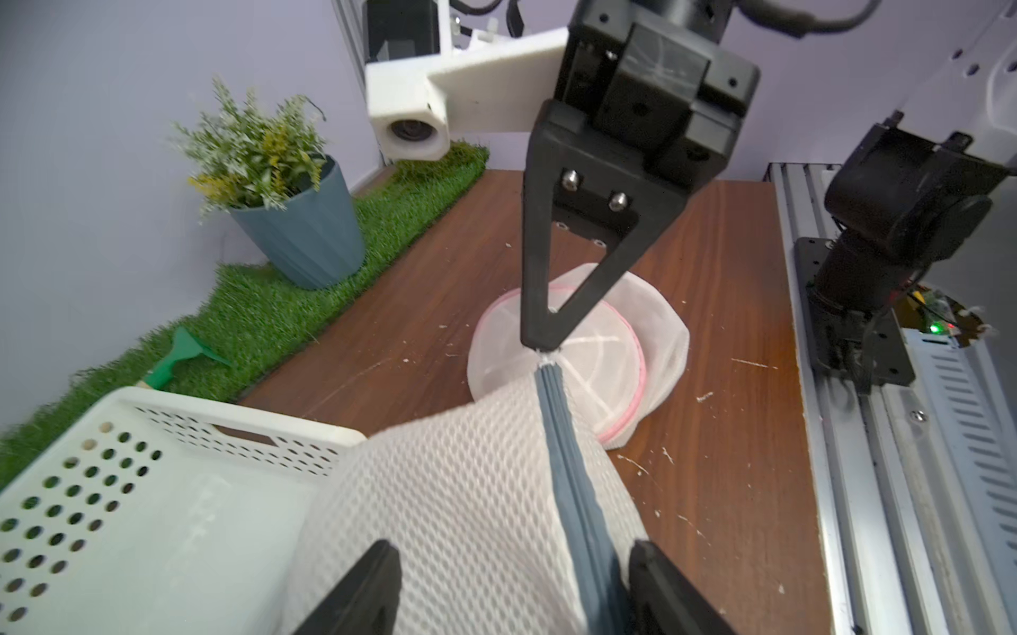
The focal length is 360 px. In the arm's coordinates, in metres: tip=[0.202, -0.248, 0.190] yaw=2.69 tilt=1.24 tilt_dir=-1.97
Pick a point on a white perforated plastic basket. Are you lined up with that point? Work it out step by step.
White perforated plastic basket: pixel (153, 514)
Going straight down, the gripper lands at: (513, 556)
Offset right in the image: about -0.335 m
Offset up in the image: about 0.085 m
Image right, in the arm's axes = (cos(yaw), sin(yaw)) = (cos(2.69), sin(2.69)) = (-0.900, 0.436)
Image up, in the arm's axes = (-sin(yaw), cos(yaw)) = (-0.436, -0.900)
Move = offset right * image right + offset up * image up = -0.335 * (-0.900, 0.436) + 0.085 * (-0.436, -0.900) = (0.264, -0.223) m
New position = tip + move = (0.202, -0.248) + (0.264, -0.223) = (0.466, -0.471) m
Length of the move = sqrt(0.264^2 + (-0.223)^2) = 0.346 m
Lined up (within 0.02 m)? 0.346 >= 0.02, so no
